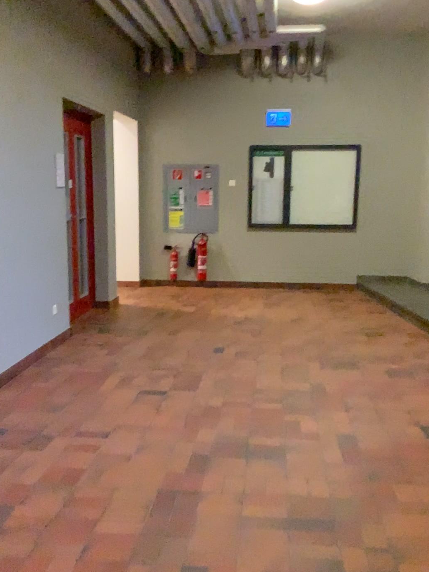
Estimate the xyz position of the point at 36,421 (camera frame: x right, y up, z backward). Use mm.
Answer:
(-1093, -831, -4026)

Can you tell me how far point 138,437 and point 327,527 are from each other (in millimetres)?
1371

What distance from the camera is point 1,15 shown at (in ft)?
15.4

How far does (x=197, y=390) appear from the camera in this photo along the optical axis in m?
4.70

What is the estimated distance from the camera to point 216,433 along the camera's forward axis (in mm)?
3872

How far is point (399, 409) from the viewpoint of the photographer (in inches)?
171

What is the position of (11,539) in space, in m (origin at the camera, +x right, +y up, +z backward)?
(-0.83, -1.03, -2.66)

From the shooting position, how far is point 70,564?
2491 millimetres

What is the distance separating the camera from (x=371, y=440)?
3810 mm

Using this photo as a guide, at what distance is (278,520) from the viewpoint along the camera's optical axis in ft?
9.37

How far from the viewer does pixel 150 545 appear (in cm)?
263

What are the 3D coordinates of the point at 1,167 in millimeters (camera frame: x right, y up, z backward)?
(-1521, 850, -4745)

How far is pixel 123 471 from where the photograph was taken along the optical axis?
3.33 metres
